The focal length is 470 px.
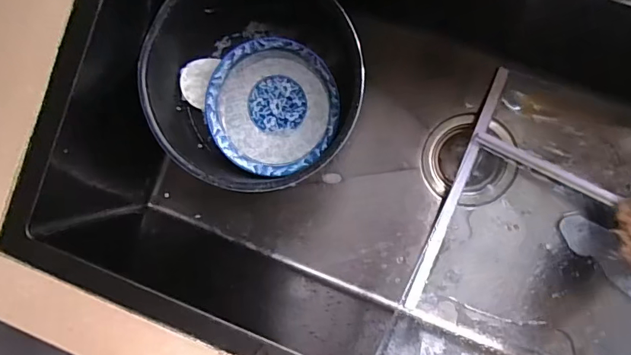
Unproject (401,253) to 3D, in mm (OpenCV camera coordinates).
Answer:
(107, 94, 582)

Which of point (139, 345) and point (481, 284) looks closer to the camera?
point (139, 345)

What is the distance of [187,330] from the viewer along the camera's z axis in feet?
1.344

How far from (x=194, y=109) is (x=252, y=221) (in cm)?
16.2

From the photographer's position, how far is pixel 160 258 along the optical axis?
63.2cm

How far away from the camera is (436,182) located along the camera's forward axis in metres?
0.576

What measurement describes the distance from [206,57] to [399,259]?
0.350 m

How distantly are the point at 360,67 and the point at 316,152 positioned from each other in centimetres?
11.8

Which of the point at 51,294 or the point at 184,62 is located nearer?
the point at 51,294

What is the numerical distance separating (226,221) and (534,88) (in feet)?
1.372

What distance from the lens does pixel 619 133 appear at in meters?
0.548

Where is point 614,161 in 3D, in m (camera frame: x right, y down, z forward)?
(0.355, -0.019, 0.555)

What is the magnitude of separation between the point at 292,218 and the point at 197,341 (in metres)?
0.233

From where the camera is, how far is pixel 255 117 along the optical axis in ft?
1.880

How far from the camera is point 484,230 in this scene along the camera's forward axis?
0.565 metres

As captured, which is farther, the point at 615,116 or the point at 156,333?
the point at 615,116

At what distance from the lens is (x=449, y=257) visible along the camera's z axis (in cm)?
56.7

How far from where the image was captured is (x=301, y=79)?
557 millimetres

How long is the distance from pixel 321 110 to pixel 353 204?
12.9 centimetres

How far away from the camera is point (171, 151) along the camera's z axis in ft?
1.595

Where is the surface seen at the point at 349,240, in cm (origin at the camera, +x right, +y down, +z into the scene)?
(4.2, 7.9, 59.2)
